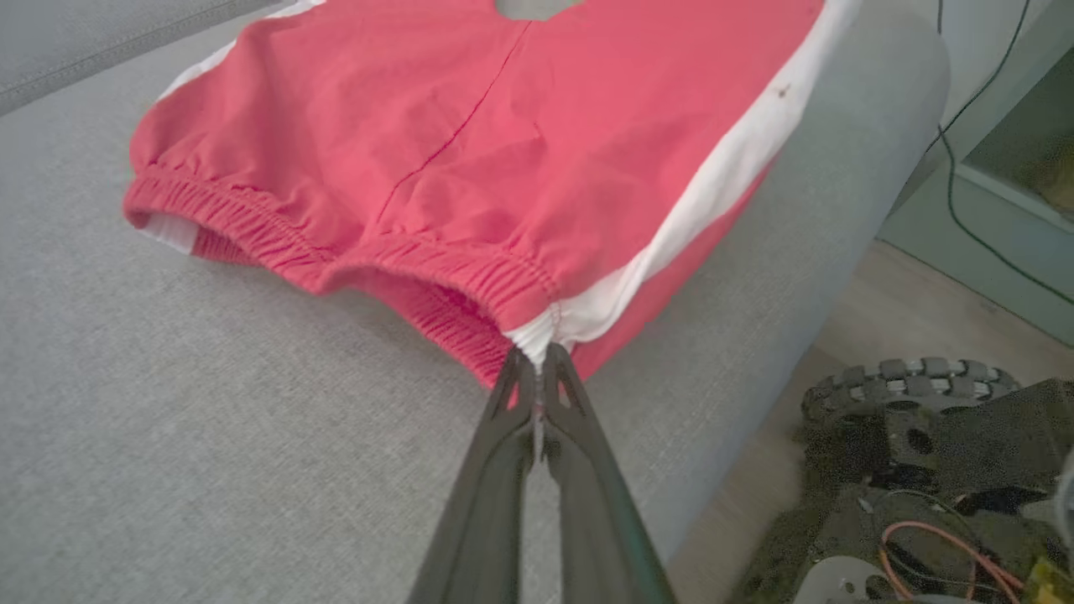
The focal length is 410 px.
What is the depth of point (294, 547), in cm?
13.5
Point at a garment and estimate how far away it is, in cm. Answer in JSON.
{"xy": [475, 164], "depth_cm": 17.1}
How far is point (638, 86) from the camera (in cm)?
19.9
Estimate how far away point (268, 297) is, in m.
0.17
